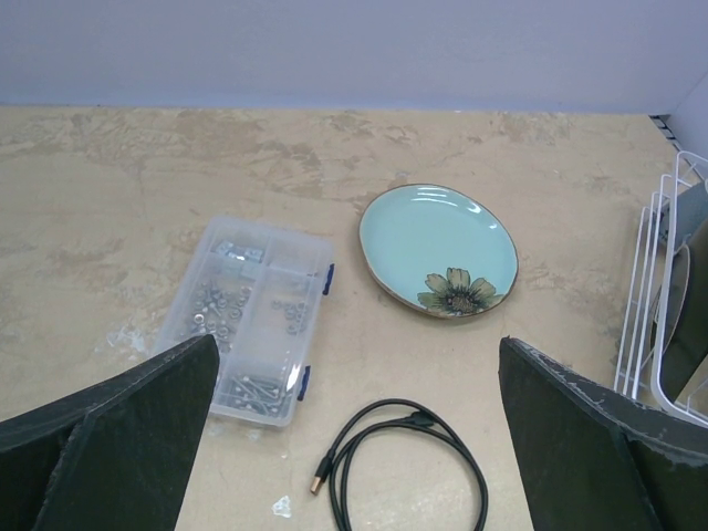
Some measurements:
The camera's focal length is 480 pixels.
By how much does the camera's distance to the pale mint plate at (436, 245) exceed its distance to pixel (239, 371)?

6.4 in

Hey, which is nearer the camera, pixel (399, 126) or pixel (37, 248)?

Pixel (37, 248)

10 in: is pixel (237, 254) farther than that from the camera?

Yes

